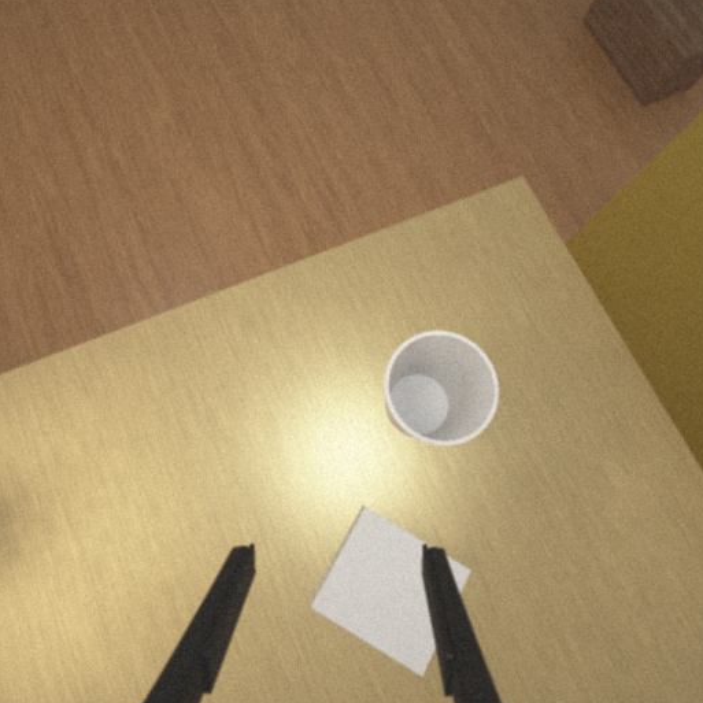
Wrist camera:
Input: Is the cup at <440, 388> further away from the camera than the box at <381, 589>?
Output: Yes.
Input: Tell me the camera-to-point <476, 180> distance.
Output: ~59.1 inches.
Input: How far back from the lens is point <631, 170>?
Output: ~61.4 inches.
